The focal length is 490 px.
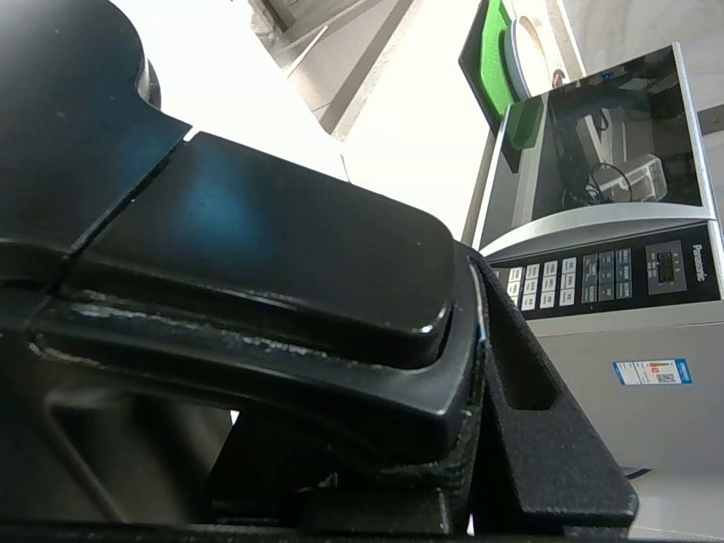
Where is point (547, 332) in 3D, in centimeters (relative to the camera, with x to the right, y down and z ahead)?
(19.0, 6.3, 49.6)

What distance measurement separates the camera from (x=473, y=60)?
0.826m

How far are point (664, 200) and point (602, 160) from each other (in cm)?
12.1

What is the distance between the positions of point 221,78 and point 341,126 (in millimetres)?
173

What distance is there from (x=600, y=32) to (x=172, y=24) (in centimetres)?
136.4

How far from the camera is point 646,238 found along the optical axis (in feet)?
1.600

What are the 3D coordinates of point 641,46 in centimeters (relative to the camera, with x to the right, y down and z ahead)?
(77.4, -62.3, 134.2)

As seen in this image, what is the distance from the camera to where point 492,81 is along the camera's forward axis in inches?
33.70

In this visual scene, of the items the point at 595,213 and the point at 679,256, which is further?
the point at 595,213

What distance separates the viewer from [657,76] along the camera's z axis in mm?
655

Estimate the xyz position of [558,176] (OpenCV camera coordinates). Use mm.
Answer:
(261, -125, 646)

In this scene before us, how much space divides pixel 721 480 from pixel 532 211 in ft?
1.412

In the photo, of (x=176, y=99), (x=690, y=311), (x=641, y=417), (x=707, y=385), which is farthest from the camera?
(x=641, y=417)

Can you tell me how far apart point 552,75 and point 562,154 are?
0.582 meters

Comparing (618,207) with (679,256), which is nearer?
(679,256)

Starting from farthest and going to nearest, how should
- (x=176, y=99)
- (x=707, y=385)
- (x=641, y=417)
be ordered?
(x=641, y=417), (x=707, y=385), (x=176, y=99)

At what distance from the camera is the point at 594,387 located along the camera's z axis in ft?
1.785

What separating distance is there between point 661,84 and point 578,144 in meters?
0.124

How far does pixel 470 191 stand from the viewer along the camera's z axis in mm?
741

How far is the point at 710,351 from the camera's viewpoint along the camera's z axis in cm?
44.7

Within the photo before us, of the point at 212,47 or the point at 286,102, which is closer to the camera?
the point at 212,47

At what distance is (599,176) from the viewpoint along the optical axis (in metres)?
0.590

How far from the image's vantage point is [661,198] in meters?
0.510
